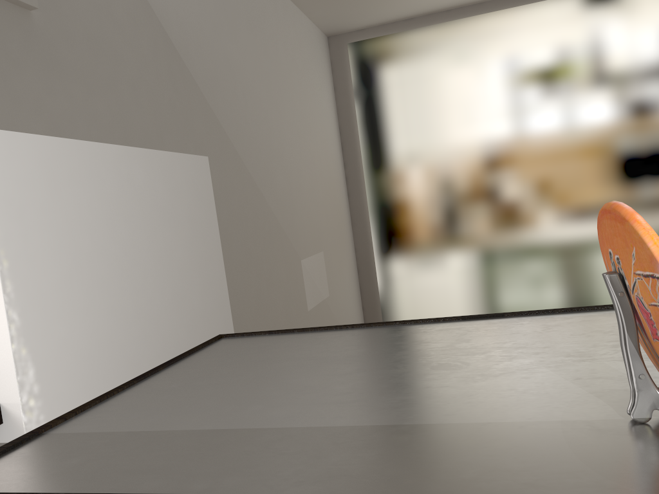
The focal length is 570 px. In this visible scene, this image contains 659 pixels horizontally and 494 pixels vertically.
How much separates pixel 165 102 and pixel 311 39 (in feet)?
7.35

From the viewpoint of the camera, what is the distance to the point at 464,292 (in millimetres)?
4353

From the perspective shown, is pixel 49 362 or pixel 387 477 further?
pixel 49 362

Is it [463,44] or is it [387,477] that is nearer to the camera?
[387,477]

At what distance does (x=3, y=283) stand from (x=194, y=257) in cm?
87

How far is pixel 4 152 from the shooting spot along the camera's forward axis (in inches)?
52.4

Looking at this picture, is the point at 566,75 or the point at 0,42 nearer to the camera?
the point at 0,42

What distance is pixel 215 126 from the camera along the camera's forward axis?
2416 millimetres

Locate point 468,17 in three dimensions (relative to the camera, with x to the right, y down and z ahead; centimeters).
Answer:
(102, -169, 420)

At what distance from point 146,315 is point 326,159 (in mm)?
2476

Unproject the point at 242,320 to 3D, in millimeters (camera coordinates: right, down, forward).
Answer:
(-374, 314, 2450)

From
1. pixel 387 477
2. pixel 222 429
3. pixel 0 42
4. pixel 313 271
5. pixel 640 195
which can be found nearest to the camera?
pixel 387 477

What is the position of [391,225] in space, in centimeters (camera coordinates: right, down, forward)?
(49, -17, 446)

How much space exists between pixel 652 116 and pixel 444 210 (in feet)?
5.04

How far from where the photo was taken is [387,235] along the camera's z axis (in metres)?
4.48

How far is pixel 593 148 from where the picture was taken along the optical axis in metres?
4.03

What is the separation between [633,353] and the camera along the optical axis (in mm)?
485

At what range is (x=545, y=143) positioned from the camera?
13.5ft

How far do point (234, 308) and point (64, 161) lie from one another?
1.05m

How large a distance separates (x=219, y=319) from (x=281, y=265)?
767 mm

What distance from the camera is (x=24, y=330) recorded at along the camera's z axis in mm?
1329

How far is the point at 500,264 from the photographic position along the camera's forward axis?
4.26 meters

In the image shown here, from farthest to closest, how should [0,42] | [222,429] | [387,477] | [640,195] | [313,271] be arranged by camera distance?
[640,195]
[313,271]
[0,42]
[222,429]
[387,477]
